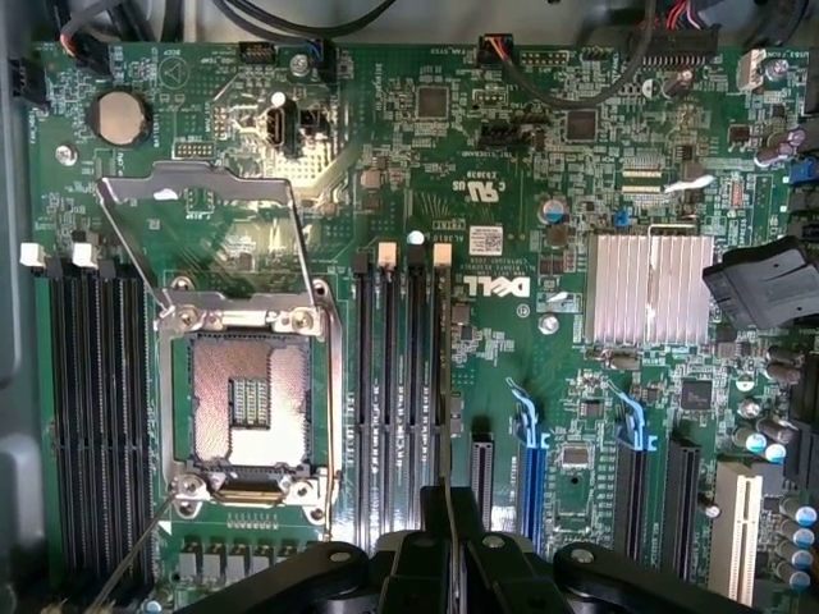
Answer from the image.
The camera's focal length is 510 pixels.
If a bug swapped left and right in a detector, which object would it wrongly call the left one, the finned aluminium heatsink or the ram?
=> The finned aluminium heatsink
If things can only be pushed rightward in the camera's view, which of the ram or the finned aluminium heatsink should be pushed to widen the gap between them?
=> The finned aluminium heatsink
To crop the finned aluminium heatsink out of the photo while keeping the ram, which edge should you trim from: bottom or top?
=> Top
